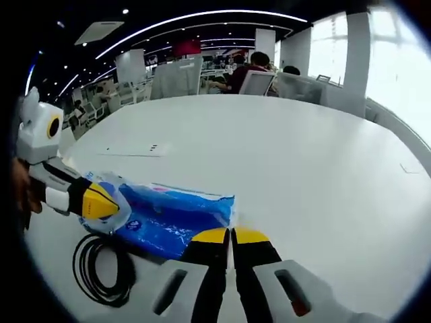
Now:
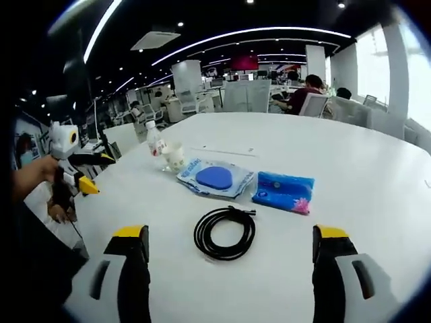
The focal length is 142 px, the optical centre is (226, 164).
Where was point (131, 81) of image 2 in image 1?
[76, 79]
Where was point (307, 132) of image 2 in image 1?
[243, 113]
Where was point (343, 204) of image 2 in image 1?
[302, 233]
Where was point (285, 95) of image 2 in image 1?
[226, 77]
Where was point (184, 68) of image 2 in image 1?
[128, 58]
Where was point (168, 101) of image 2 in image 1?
[108, 96]
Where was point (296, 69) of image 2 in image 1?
[243, 53]
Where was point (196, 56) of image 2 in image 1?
[140, 45]
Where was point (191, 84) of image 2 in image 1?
[134, 75]
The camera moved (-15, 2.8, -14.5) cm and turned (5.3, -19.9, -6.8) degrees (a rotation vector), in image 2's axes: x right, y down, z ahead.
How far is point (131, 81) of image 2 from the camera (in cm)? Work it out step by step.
Same point in image 1: (76, 79)
Lens distortion: too large to triangulate
Estimated depth ≈ 449.5 cm
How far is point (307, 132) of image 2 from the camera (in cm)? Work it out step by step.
Same point in image 1: (243, 113)
Lens distortion: too large to triangulate
Estimated depth ≈ 62.7 cm
